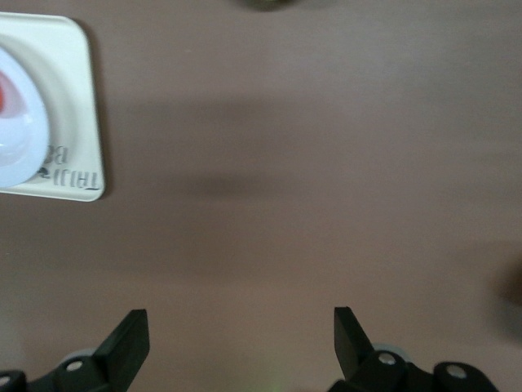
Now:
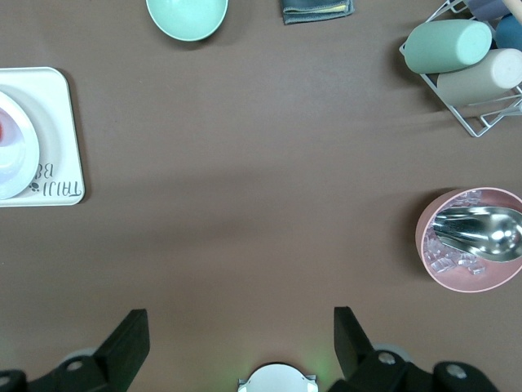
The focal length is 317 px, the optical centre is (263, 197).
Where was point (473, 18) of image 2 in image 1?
out of view
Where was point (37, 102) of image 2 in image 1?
[47, 64]
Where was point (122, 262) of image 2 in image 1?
[145, 273]
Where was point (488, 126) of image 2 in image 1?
out of view
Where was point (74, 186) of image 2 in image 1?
[92, 178]
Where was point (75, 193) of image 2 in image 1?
[93, 186]
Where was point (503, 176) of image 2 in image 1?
out of view
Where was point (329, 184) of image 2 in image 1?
[423, 218]
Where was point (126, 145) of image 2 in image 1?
[161, 135]
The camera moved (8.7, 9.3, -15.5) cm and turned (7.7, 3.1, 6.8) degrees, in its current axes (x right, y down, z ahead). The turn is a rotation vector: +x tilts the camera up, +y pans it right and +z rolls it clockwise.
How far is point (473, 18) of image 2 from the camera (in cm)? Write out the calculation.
Match in image 1: out of view, so can't triangulate
Depth: about 53.0 cm
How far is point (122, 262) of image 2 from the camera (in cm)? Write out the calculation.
Match in image 1: (145, 273)
Lens distortion: small
Corrected for the turn = (145, 273) rotated by (-7.7, -3.1, -6.8) degrees = (132, 338)
Disparity in y = 338 - 262 = 76 px
Pixels from centre = 338 - 197 = 141 px
Depth = (focal length * move down - pixels from centre * move ahead) / disparity = (317 * 9.3 - 141 * (-15.5)) / 76 = (2948.1 - (-2185.5)) / 76 = 5133.6 / 76 = 67.5 cm
